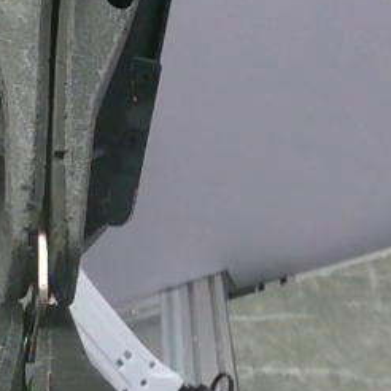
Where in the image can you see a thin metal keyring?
(43, 269)

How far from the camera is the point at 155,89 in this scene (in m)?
0.208

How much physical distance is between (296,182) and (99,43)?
28.37 inches

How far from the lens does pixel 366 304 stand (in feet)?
2.773

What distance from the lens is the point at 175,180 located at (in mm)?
856

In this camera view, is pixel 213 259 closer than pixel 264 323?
No

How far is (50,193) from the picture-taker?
13.2cm

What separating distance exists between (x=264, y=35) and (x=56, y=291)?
0.661m

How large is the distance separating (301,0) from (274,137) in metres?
0.160

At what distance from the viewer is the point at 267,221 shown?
35.48 inches

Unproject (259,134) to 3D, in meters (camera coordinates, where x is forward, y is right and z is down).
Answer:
(0.825, 0.069, -0.069)

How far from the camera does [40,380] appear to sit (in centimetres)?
9.5

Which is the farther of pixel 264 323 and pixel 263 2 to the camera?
pixel 264 323

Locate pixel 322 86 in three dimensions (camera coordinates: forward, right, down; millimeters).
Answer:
(795, 131, -117)

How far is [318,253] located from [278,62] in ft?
0.914

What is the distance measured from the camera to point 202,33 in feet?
2.448

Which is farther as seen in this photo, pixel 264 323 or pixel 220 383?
pixel 264 323

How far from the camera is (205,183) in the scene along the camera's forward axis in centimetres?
86.2
